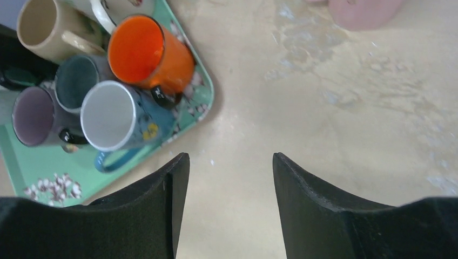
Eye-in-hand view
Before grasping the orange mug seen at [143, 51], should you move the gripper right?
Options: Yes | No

No

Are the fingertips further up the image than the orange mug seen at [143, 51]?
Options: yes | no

no

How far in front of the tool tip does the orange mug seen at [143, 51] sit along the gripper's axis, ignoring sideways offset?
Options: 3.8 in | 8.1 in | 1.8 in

8.1 in

